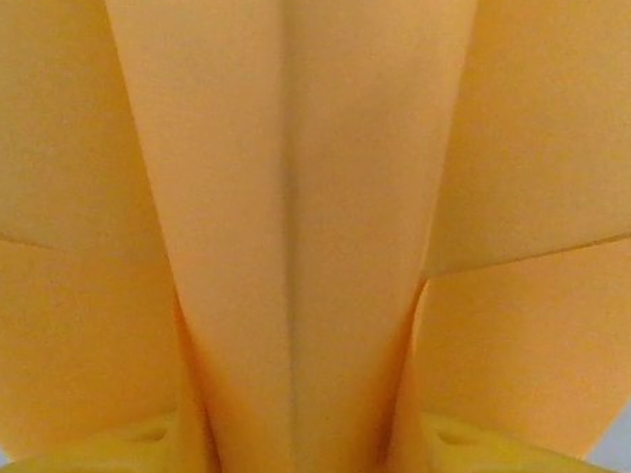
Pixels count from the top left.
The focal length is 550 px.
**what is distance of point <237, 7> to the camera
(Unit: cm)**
about 6.0 centimetres

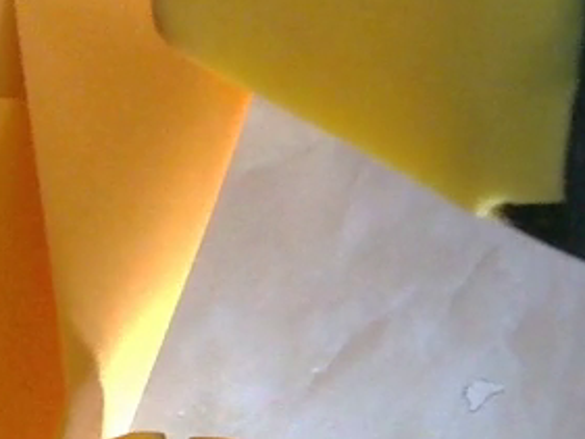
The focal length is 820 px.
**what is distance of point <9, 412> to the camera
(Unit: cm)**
about 9.2 centimetres

